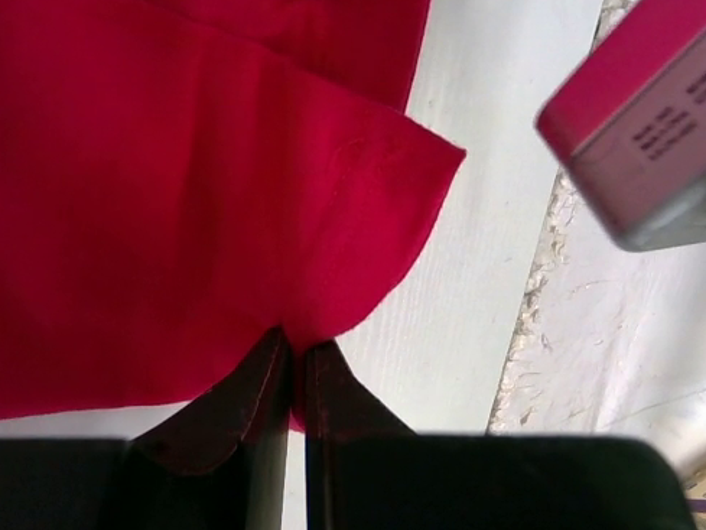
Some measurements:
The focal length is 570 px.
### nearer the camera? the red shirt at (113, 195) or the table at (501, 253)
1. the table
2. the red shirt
2. the red shirt

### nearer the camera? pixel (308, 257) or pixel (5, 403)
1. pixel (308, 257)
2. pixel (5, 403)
2. pixel (5, 403)

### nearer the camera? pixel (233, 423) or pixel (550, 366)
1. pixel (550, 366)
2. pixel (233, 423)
2. pixel (233, 423)

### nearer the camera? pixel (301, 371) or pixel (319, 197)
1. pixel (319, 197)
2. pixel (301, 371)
2. pixel (301, 371)

